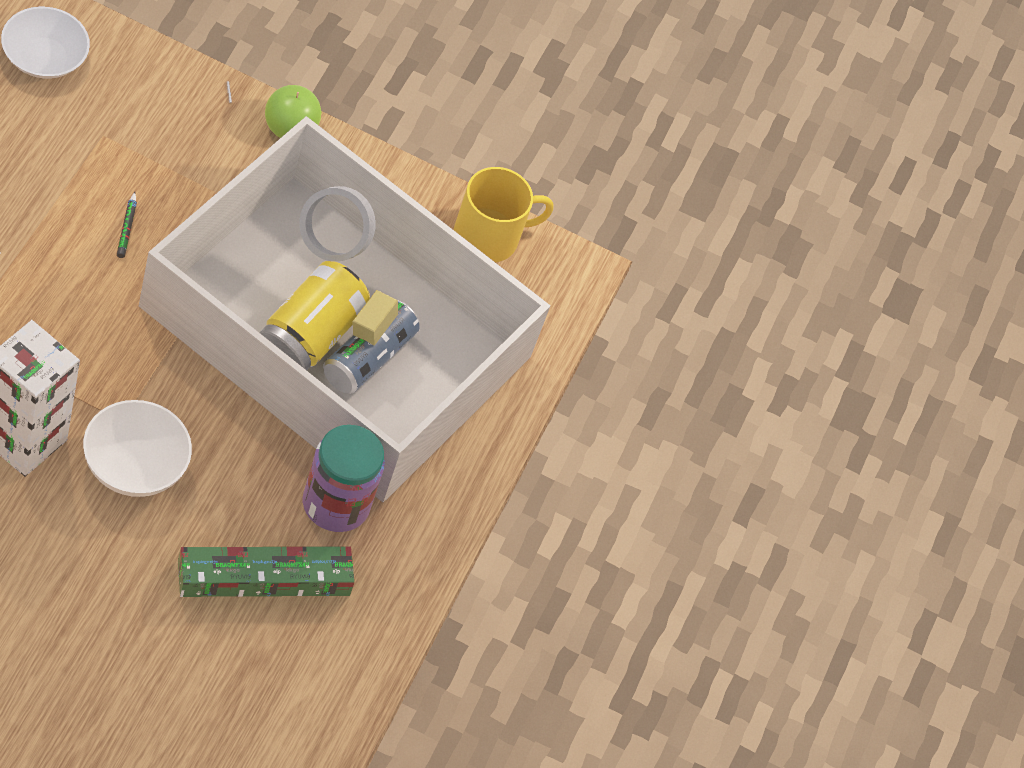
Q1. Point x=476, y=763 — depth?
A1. 4.56 meters

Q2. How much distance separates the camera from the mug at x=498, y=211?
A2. 4.00 meters

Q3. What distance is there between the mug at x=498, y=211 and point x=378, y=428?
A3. 0.47 meters

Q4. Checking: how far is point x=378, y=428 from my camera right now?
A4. 3.64 meters

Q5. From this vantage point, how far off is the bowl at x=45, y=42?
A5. 3.99 meters

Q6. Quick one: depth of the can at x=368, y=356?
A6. 3.78 meters

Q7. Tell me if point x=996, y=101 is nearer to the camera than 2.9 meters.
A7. no

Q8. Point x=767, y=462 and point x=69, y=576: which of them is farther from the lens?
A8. point x=767, y=462

